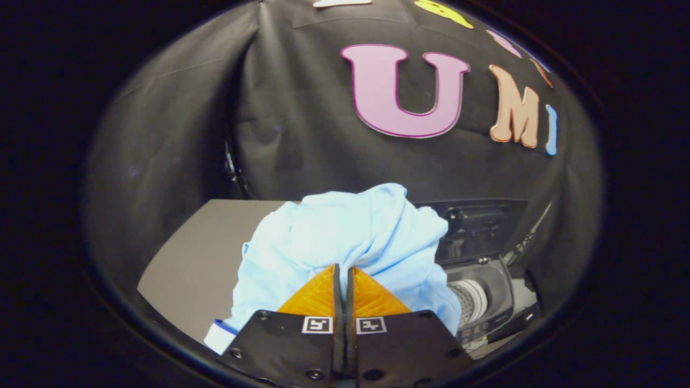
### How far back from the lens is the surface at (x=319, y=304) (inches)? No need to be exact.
3 in or so.

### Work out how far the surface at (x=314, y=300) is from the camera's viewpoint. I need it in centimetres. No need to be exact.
I'd estimate 9 cm.

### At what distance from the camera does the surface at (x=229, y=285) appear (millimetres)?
The surface at (x=229, y=285) sits about 250 mm away.

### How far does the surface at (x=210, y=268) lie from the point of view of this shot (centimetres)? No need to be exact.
I'd say 28 cm.

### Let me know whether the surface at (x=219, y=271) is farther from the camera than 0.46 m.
Nope.

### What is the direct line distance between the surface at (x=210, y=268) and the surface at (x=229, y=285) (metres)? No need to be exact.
It comes to 0.08 m.

